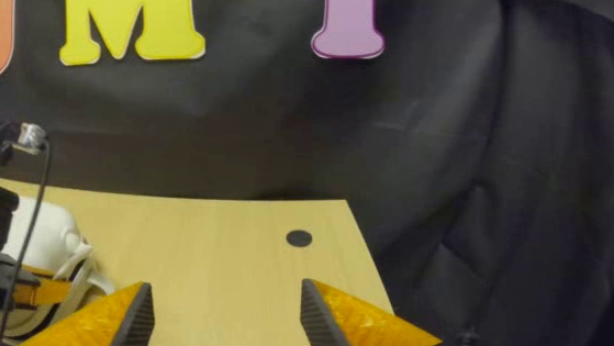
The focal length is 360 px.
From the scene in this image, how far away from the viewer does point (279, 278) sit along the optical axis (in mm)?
646

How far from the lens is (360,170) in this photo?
0.877 meters

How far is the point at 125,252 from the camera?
0.627 m

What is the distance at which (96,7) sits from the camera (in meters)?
0.589

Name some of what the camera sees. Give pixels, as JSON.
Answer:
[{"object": "white suitcase", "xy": [49, 233]}]

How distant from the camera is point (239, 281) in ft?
2.036

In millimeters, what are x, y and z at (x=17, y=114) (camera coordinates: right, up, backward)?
(-714, 168, -680)

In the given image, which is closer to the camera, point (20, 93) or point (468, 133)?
point (20, 93)

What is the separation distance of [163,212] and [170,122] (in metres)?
0.235

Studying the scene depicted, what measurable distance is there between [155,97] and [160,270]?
1.328 feet

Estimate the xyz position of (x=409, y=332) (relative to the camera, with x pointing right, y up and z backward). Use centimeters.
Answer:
(3.8, -6.0, -10.9)

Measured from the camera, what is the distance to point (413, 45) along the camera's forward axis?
0.741 m

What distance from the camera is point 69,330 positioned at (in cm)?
9.0

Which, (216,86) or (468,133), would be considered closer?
(216,86)

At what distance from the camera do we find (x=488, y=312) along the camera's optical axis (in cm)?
93.2

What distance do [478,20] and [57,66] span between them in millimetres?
1002

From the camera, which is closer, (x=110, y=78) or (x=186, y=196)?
(x=110, y=78)

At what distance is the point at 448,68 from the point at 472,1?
0.203 meters
